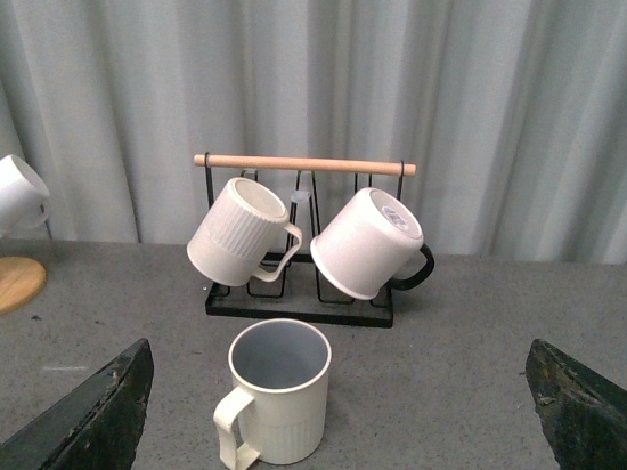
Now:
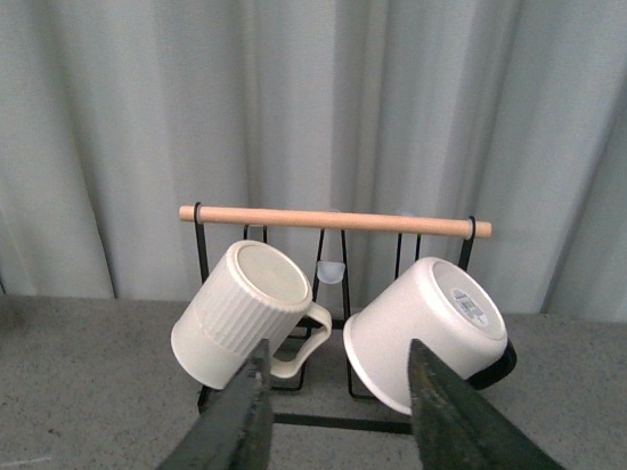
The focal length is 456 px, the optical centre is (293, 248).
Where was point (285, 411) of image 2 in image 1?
[270, 309]
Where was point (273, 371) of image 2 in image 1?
[260, 276]
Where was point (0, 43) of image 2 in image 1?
[65, 38]
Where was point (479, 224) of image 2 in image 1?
[407, 165]
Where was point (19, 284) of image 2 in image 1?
[64, 232]
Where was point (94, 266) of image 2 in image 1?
[123, 215]
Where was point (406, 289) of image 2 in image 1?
[351, 206]
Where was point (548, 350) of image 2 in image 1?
[478, 278]
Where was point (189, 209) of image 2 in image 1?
[201, 157]
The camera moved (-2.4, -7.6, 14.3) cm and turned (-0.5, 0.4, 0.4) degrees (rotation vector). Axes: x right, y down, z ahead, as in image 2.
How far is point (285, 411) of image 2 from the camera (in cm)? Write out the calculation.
Match in image 1: (270, 309)
Lens distortion: small
Without the rotation = (270, 309) rotated by (0.5, -0.4, -0.4) degrees = (267, 305)
Disparity in y = 305 - 411 = -106 px
Pixels from centre = 305 - 248 = 57 px
Depth = (focal length * move down - pixels from centre * move ahead) / disparity = (456 * (-7.6) - 57 * 14.3) / (-106) = (-3465.6 - 815.1) / (-106) = -4280.7 / (-106) = 40.4 cm
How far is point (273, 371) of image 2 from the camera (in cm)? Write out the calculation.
Match in image 1: (260, 276)
Lens distortion: small
Without the rotation = (260, 276) rotated by (0.5, -0.4, -0.4) degrees = (257, 272)
Disparity in y = 272 - 371 = -99 px
Pixels from centre = 272 - 248 = 24 px
Depth = (focal length * move down - pixels from centre * move ahead) / disparity = (456 * (-7.6) - 24 * 14.3) / (-99) = (-3465.6 - 343.2) / (-99) = -3808.8 / (-99) = 38.5 cm
